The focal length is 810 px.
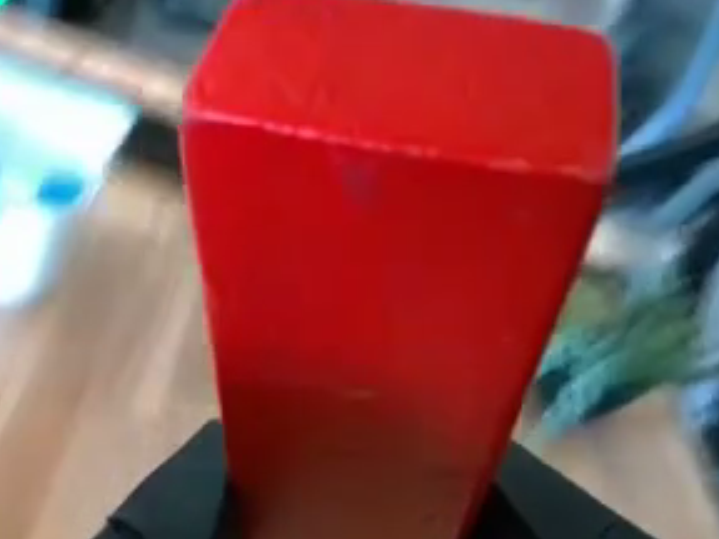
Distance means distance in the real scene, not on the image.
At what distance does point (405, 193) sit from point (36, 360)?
469 millimetres

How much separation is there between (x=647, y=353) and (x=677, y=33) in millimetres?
1681

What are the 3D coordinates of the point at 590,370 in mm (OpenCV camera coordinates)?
(158, 71, 576)

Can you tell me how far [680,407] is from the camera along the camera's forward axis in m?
0.700

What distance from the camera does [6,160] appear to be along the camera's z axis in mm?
572

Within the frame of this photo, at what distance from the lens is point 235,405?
6.6 centimetres

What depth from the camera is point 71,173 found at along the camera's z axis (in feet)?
1.853

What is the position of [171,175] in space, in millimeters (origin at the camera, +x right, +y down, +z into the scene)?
(-161, -79, 681)

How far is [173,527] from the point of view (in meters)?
0.071

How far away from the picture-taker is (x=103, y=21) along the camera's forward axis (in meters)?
2.508

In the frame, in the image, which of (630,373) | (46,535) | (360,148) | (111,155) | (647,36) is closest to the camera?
(360,148)

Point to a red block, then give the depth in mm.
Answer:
[400,240], 51 mm

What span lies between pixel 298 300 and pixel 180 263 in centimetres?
56.0

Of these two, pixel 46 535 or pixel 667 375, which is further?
pixel 667 375

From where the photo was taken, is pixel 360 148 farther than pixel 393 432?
No

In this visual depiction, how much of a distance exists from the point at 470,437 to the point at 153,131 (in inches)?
26.99

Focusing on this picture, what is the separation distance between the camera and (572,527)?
7.6 centimetres

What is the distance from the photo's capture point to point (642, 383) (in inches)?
22.66
